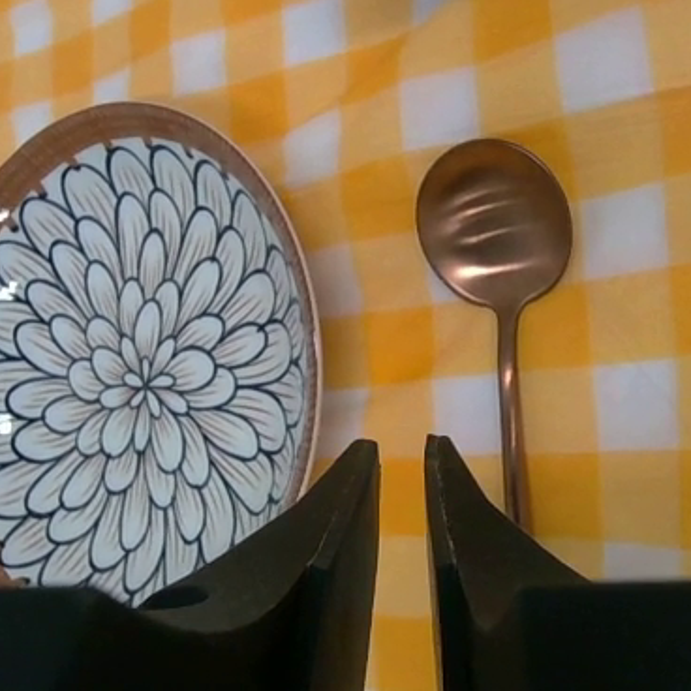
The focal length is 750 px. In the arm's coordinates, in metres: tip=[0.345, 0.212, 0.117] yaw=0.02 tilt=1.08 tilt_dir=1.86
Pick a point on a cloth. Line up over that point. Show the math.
Cloth: pixel (690, 53)
Going straight down, the gripper lands at: (538, 456)
Gap right in the picture: about 0.052 m
Gap up in the picture: about 0.106 m
Picture right, in the arm's axes = (cos(yaw), sin(yaw)) = (cos(0.02), sin(0.02)) = (1.000, 0.020)
Picture up, in the arm's axes = (-sin(yaw), cos(yaw)) = (-0.020, 1.000)
Move = gap right * picture right + gap up * picture up = 0.052 * (1.000, 0.020) + 0.106 * (-0.020, 1.000) = (0.050, 0.107) m
Target = tip + move = (0.345, 0.212) + (0.050, 0.107) = (0.395, 0.319) m
Distance to move = sqrt(0.050^2 + 0.107^2) = 0.118 m
Lined up to begin with (within 0.02 m)? 0.118 >= 0.02, so no
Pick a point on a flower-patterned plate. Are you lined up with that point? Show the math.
Flower-patterned plate: pixel (121, 385)
Going straight down, the gripper lands at: (538, 456)
Gap right in the picture: about -0.171 m
Gap up in the picture: about 0.030 m
Picture right, in the arm's axes = (cos(yaw), sin(yaw)) = (cos(0.02), sin(0.02)) = (1.000, 0.020)
Picture up, in the arm's axes = (-sin(yaw), cos(yaw)) = (-0.020, 1.000)
Move = gap right * picture right + gap up * picture up = -0.171 * (1.000, 0.020) + 0.030 * (-0.020, 1.000) = (-0.172, 0.027) m
Target = tip + move = (0.345, 0.212) + (-0.172, 0.027) = (0.173, 0.239) m
Distance to move = sqrt((-0.172)^2 + 0.027^2) = 0.174 m
Lined up (within 0.02 m)? 0.174 >= 0.02, so no
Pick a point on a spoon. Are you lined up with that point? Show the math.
Spoon: pixel (492, 213)
Going straight down, the gripper lands at: (538, 456)
Gap right in the picture: about -0.004 m
Gap up in the picture: about 0.069 m
Picture right, in the arm's axes = (cos(yaw), sin(yaw)) = (cos(0.02), sin(0.02)) = (1.000, 0.020)
Picture up, in the arm's axes = (-sin(yaw), cos(yaw)) = (-0.020, 1.000)
Move = gap right * picture right + gap up * picture up = -0.004 * (1.000, 0.020) + 0.069 * (-0.020, 1.000) = (-0.005, 0.069) m
Target = tip + move = (0.345, 0.212) + (-0.005, 0.069) = (0.340, 0.281) m
Distance to move = sqrt((-0.005)^2 + 0.069^2) = 0.069 m
Lined up (within 0.02 m)? 0.069 >= 0.02, so no
